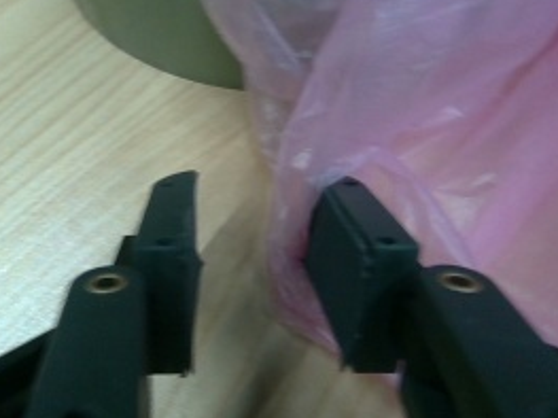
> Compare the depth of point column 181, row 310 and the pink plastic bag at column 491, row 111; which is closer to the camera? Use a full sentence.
Comparing how far point column 181, row 310 and the pink plastic bag at column 491, row 111 are from the camera, the nearer is point column 181, row 310.
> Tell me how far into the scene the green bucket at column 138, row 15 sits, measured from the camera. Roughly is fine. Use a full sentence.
The distance between the lens and the green bucket at column 138, row 15 is 120mm.
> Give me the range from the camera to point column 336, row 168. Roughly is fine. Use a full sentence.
Point column 336, row 168 lies at roughly 102mm from the camera.
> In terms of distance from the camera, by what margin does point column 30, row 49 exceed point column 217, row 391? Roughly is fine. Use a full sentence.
Point column 30, row 49 is more remote from the camera than point column 217, row 391 by 41mm.
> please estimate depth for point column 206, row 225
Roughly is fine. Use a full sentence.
The camera's distance to point column 206, row 225 comes out to 114mm.
